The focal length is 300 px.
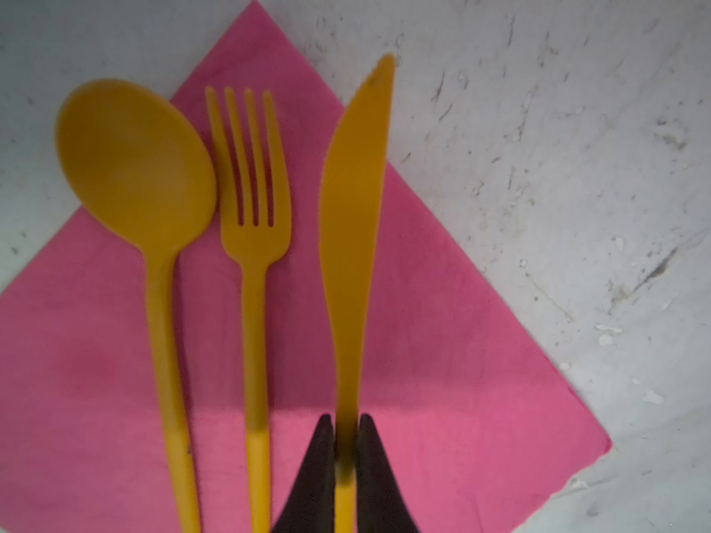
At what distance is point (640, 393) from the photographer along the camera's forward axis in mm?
128

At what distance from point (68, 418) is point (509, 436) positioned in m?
0.169

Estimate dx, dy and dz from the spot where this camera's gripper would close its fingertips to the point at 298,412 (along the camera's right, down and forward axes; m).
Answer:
(-0.019, 0.002, 0.020)

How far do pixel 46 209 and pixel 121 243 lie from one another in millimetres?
27

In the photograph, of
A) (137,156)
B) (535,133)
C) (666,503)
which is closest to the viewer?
(137,156)

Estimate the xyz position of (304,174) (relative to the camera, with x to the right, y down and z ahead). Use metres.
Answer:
(-0.017, -0.028, 0.096)

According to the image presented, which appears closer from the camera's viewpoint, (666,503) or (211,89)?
(211,89)

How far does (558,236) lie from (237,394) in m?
0.129

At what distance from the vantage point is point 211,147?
9.1 centimetres

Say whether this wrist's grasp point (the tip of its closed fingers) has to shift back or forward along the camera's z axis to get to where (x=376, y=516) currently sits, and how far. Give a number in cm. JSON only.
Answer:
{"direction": "back", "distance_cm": 3.5}

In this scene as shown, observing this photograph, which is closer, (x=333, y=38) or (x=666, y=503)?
(x=333, y=38)

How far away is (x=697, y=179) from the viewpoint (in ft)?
0.359

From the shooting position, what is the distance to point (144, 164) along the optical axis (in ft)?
0.264

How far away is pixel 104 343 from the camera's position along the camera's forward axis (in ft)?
0.338

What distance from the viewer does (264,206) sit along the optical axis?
95 mm

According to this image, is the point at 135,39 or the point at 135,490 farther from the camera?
the point at 135,490

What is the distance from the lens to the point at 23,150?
0.091 meters

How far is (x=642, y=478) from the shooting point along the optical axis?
0.138 meters

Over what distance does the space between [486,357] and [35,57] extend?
0.173m

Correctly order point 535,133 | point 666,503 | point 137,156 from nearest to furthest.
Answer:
point 137,156
point 535,133
point 666,503

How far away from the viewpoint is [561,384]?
0.119 metres

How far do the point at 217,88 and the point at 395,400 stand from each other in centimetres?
11.7

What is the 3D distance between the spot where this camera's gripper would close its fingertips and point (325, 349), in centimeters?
2.7

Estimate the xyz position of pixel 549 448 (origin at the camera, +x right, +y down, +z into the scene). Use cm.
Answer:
(8.0, 7.0, 12.7)

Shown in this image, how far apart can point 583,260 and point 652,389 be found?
65 millimetres

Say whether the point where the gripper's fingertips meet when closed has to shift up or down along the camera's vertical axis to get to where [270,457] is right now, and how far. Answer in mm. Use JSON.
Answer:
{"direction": "down", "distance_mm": 20}

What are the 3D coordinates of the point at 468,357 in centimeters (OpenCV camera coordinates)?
(4.2, 3.2, 11.5)
